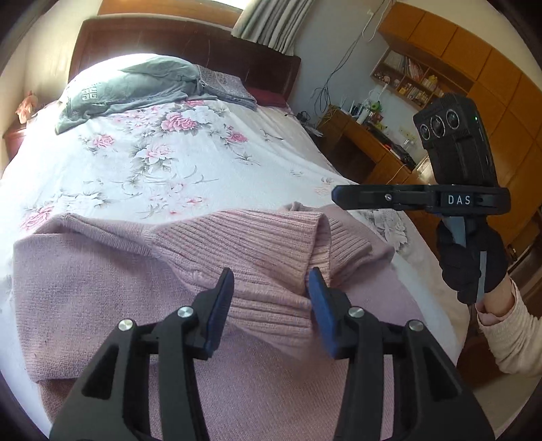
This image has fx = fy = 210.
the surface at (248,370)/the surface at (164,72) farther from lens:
The surface at (164,72)
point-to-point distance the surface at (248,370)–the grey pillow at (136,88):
1.095 m
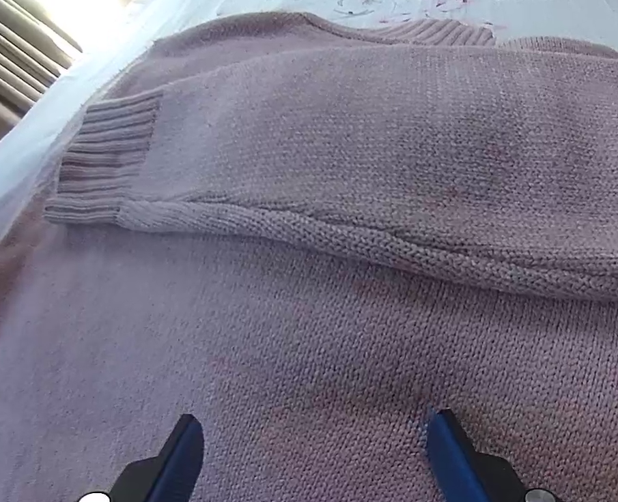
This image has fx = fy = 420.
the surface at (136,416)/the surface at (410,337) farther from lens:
The surface at (136,416)
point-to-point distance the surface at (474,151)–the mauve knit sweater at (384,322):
0.074 m
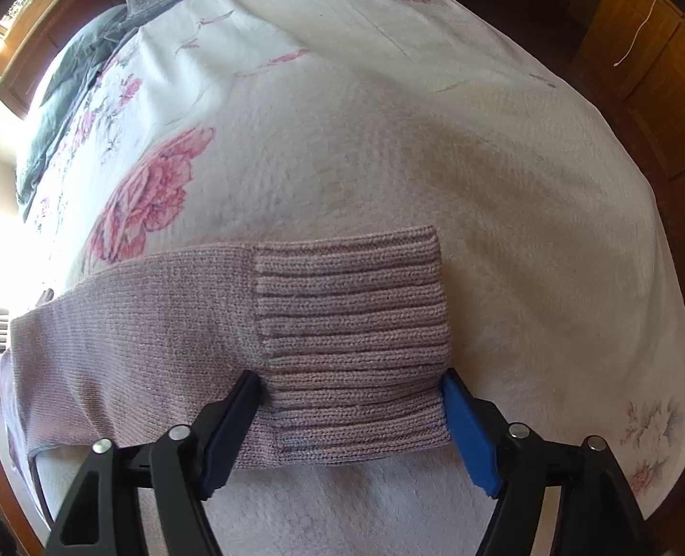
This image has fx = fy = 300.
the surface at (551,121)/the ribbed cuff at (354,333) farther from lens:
The surface at (551,121)
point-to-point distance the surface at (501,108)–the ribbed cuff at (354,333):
0.332 m
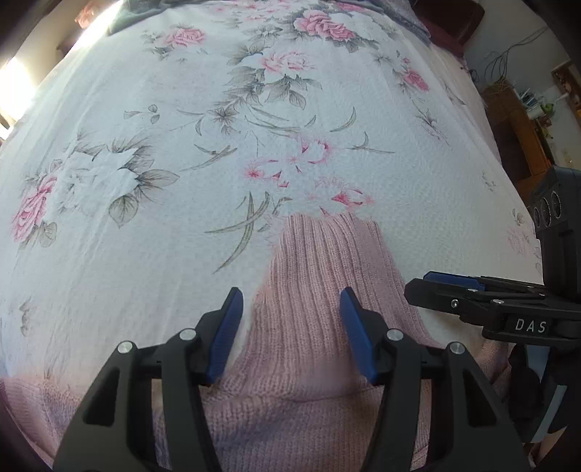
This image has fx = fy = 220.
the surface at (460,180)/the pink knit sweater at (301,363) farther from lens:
The surface at (460,180)
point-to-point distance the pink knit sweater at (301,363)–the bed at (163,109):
0.320 m
